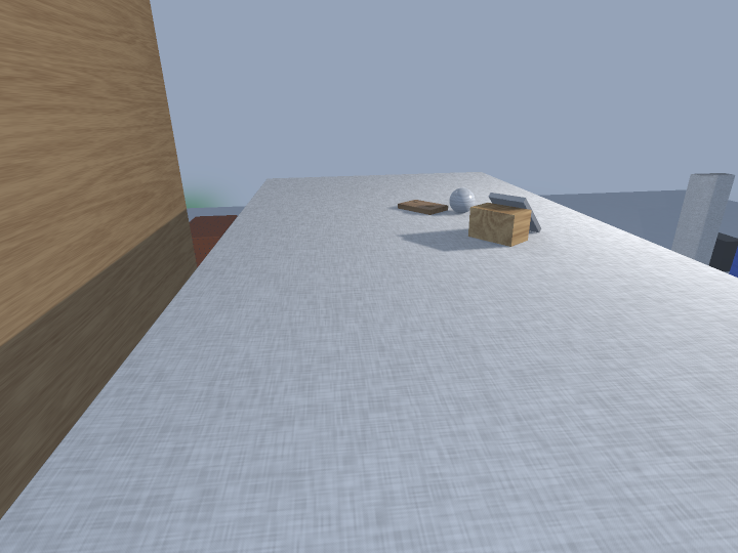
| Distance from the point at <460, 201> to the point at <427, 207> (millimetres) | 56 millimetres |
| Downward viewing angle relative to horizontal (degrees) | 22 degrees |
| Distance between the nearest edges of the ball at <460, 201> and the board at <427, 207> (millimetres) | 10 millimetres |
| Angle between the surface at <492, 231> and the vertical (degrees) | 0 degrees |
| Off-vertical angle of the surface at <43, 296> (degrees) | 0 degrees |
